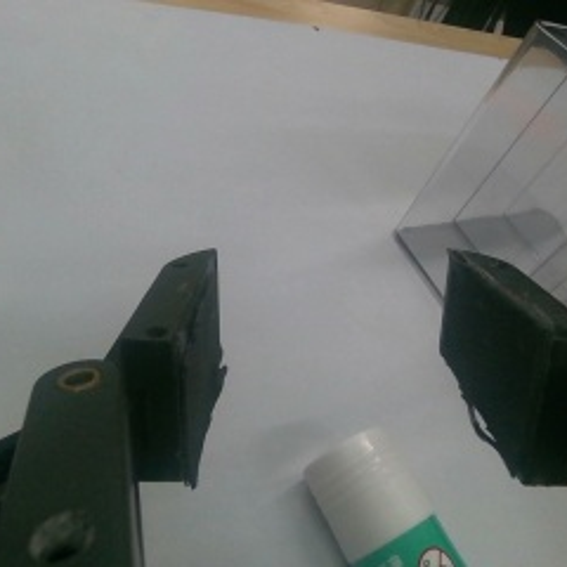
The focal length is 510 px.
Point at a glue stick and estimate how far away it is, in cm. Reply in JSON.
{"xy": [367, 490], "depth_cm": 12.9}
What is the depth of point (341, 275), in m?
0.21
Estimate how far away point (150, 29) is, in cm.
28.8
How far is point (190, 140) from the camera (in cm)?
23.4
